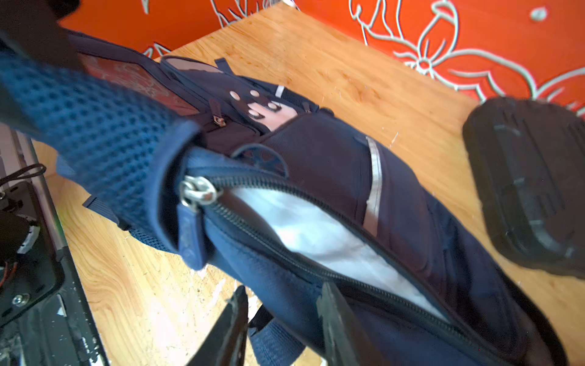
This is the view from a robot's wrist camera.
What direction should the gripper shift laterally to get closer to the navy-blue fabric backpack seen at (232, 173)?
left

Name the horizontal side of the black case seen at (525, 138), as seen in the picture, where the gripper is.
left

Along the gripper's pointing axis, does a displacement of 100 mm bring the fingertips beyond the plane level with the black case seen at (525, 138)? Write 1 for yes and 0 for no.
0

